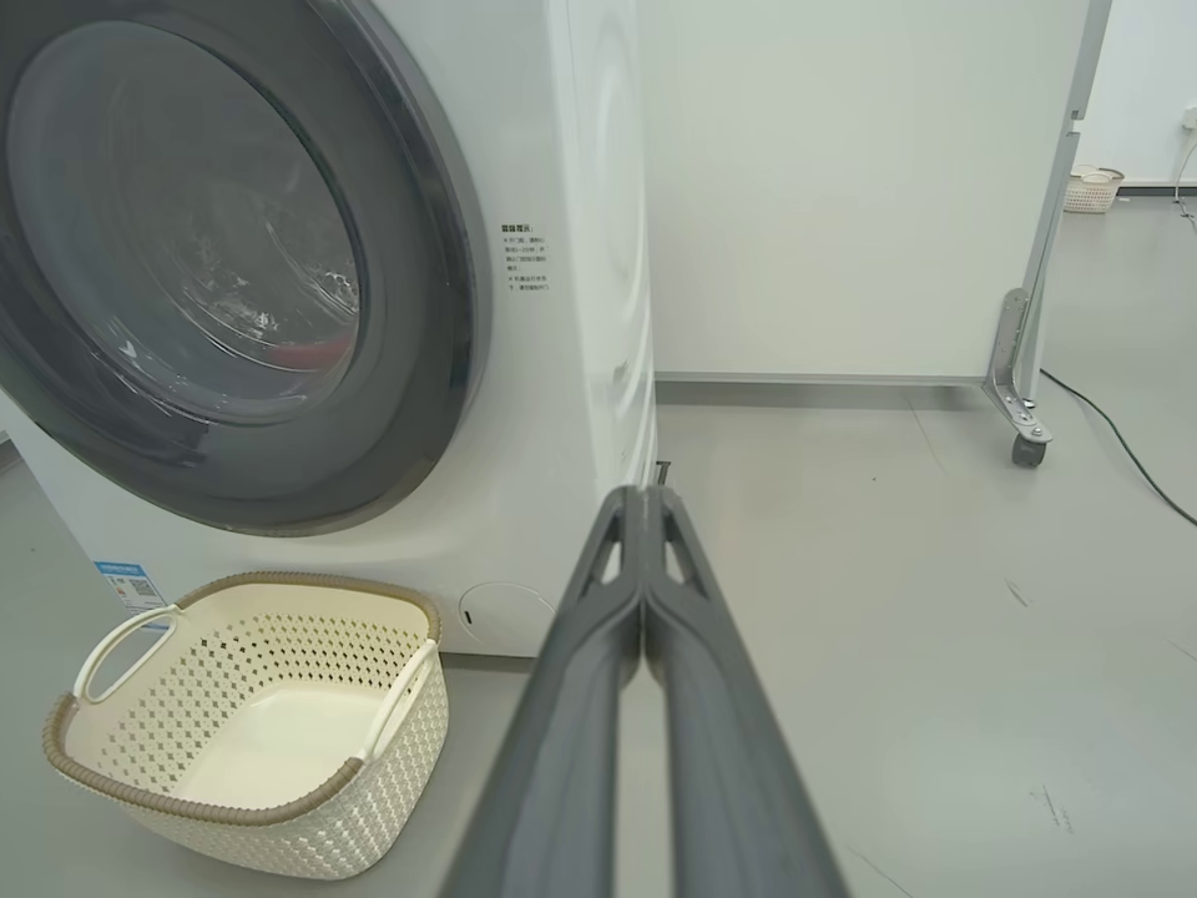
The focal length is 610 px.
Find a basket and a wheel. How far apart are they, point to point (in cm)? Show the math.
Basket: pixel (261, 737), depth ≈ 60.3 cm
Wheel: pixel (1025, 450), depth ≈ 85.9 cm
Difference across the image ≈ 99.0 cm
Depth difference = 85.9 − 60.3 = 25.6 cm
Straight-line distance = √(difference across the image² + depth difference²) = √(99.0² + 25.6²) = 102.3 cm
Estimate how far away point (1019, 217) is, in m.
0.836
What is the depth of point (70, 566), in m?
0.865
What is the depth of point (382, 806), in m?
0.464
